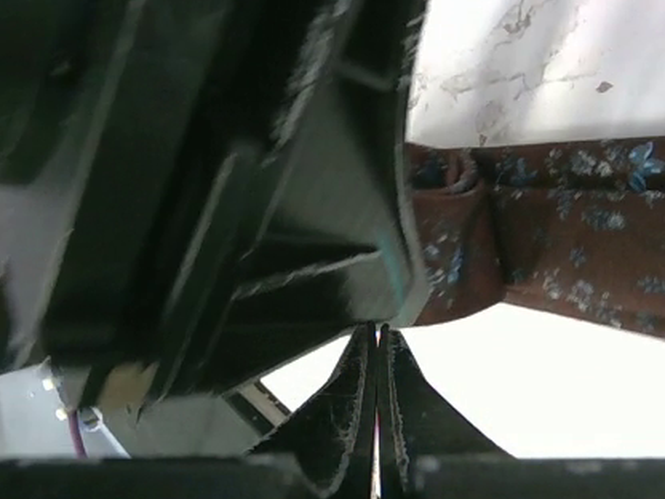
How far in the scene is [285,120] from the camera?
8.6 cm

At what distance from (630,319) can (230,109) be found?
129 millimetres

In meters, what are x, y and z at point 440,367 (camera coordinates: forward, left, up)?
(0.231, -0.040, -0.044)

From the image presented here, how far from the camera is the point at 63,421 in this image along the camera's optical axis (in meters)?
0.524

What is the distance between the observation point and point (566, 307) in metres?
0.178

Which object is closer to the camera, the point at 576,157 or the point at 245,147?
the point at 245,147

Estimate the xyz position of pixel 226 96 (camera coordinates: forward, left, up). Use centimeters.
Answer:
(9.1, 1.5, 2.2)

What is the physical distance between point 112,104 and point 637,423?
171 mm

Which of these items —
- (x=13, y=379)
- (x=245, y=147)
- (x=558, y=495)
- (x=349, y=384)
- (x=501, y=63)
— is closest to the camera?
(x=558, y=495)

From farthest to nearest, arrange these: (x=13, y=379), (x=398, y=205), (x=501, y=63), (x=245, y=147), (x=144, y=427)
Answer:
1. (x=13, y=379)
2. (x=144, y=427)
3. (x=501, y=63)
4. (x=398, y=205)
5. (x=245, y=147)

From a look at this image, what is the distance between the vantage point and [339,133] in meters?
0.109

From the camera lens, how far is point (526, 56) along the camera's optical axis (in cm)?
18.2

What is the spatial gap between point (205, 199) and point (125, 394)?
3.2 cm

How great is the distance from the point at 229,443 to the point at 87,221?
0.949 feet

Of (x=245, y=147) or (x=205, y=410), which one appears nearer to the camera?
(x=245, y=147)

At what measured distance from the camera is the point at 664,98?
0.157m

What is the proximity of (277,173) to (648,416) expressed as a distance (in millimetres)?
145

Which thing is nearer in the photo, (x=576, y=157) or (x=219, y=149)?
(x=219, y=149)

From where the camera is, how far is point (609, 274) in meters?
0.163

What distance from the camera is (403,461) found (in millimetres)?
73

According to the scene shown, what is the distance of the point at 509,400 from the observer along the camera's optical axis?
0.692 ft

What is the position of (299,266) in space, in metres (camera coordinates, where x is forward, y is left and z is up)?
(0.121, 0.006, -0.003)
